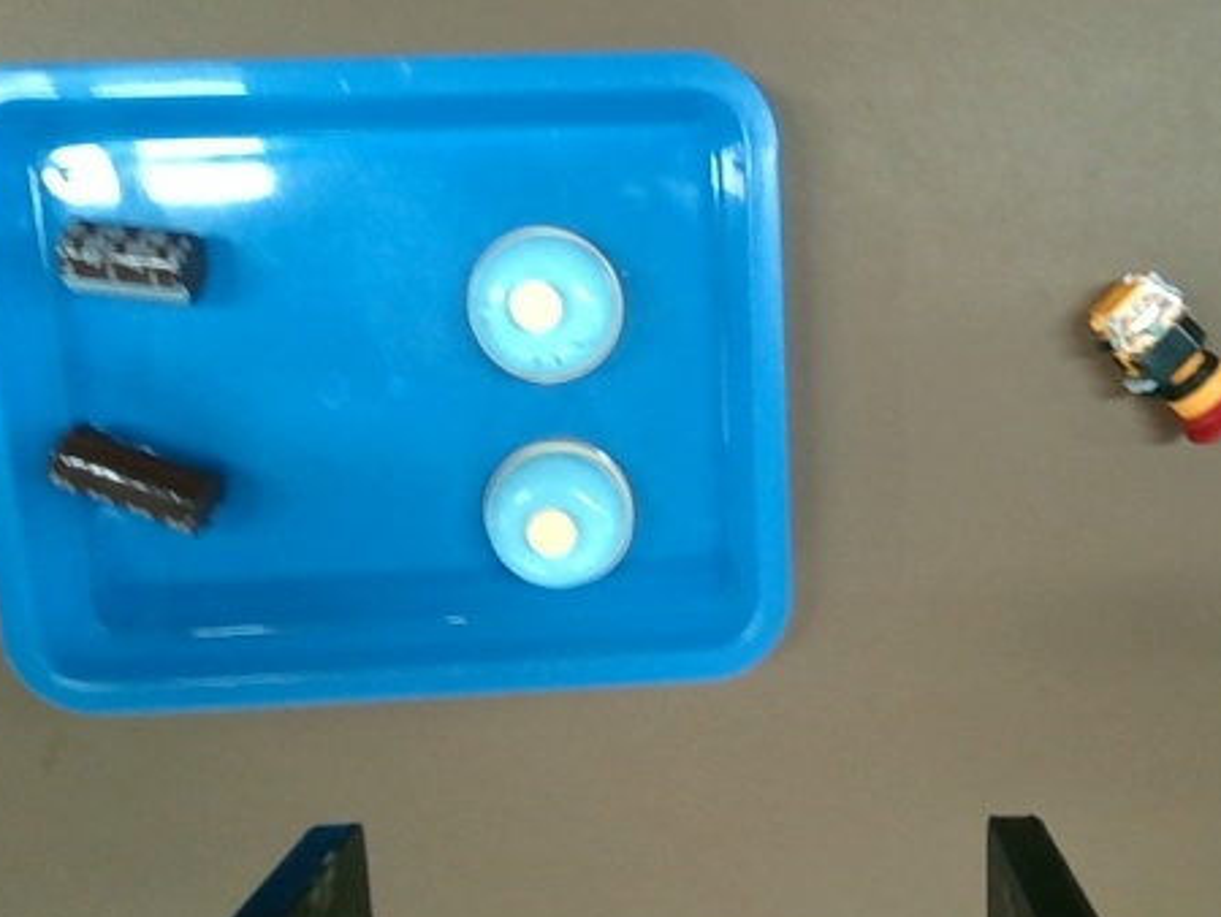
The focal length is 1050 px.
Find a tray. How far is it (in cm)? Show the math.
Location: (345, 188)
Edge pixels: (348, 60), (368, 697)
Apparent size = √((368 − 348)² + (697 − 60)²) = 637 px
Real size ≈ 25.8 cm
Distance from the camera = focal length × real size ÷ apparent size = 1050 × 25.8 ÷ 637 = 42.5 cm
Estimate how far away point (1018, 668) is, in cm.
50.1
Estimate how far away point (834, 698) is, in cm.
49.6
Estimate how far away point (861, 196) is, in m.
0.458
